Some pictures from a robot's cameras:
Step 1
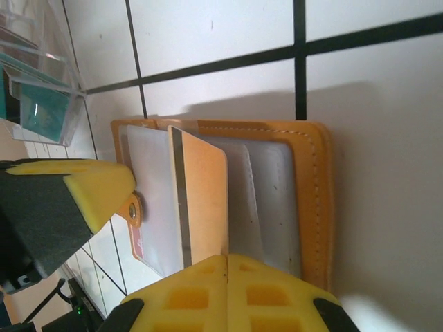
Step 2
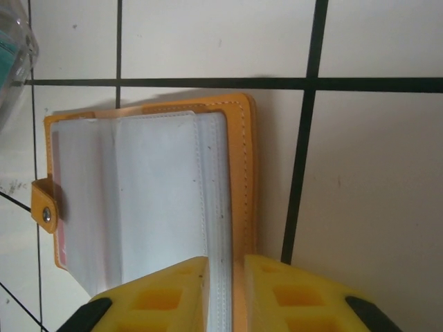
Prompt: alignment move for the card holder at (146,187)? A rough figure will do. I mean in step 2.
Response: Left 3 centimetres / up 1 centimetre.

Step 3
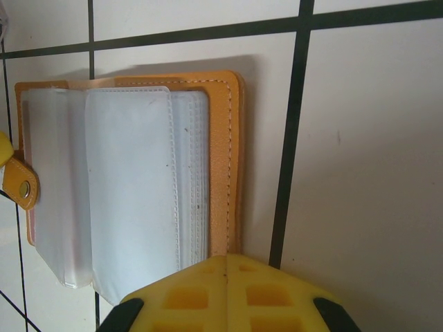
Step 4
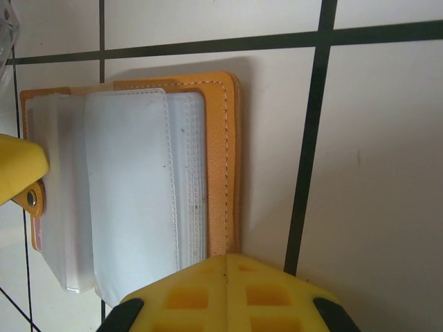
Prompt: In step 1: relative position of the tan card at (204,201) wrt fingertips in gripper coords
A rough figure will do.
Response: Left 1 centimetre / up 1 centimetre / forward 2 centimetres.

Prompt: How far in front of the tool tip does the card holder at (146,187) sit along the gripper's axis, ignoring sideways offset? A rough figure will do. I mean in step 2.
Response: Approximately 3 centimetres.

